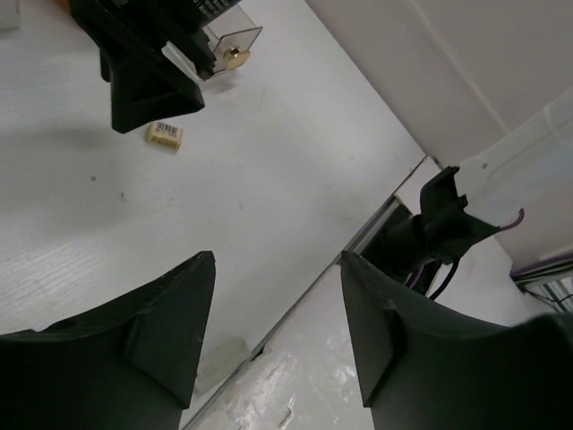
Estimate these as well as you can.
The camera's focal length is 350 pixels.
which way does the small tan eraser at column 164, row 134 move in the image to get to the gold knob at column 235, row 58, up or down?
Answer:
Up.
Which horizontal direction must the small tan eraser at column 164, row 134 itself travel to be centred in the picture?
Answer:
Right.
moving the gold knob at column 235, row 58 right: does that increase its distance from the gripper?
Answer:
No.
